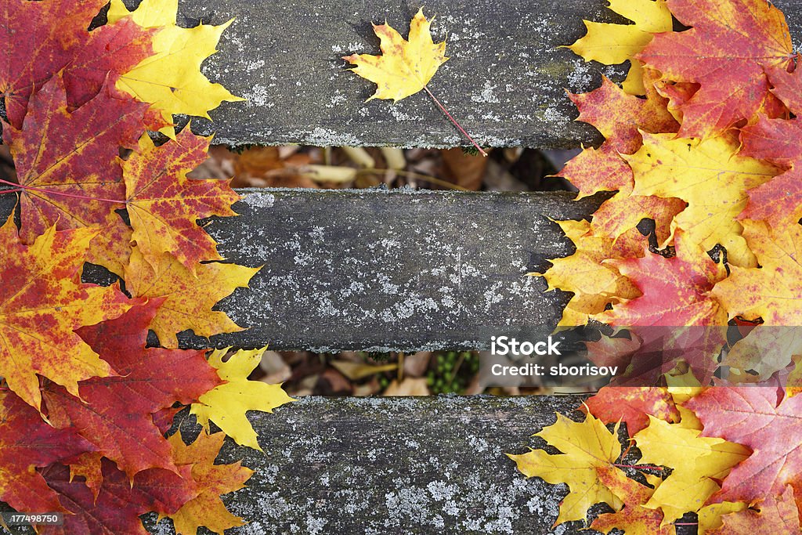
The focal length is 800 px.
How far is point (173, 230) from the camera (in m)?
0.49
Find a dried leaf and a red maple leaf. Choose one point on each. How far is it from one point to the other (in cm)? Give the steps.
Dried leaf: pixel (237, 396), depth ≈ 50.4 cm
Red maple leaf: pixel (131, 391), depth ≈ 47.7 cm
Offset across the image ≈ 5.9 cm
Depth offset = 50.4 - 47.7 = 2.7 cm
Straight-line distance = √(offset across the image² + depth offset²) = √(5.9² + 2.7²) = 6.5 cm
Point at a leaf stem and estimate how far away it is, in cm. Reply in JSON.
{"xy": [455, 122], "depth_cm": 51.6}
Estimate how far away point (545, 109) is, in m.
0.52
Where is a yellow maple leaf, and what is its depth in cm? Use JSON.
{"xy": [702, 187], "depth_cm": 49.2}
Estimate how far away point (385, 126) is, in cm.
51.8
